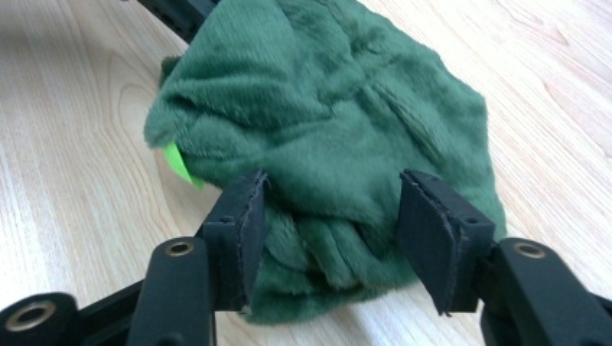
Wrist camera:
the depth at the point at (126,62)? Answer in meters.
I'd estimate 0.186 meters.
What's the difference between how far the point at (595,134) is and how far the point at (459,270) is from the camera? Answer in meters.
0.123 meters more distance.
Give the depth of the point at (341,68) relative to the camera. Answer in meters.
The point at (341,68) sits about 0.119 meters away.
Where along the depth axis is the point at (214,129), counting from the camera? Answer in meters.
It's roughly 0.098 meters from the lens.
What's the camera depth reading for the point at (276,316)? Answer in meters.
The camera is 0.101 meters from the point at (276,316).
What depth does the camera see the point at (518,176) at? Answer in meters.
0.172 meters from the camera.
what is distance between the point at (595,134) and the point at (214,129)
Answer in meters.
The distance is about 0.227 meters.
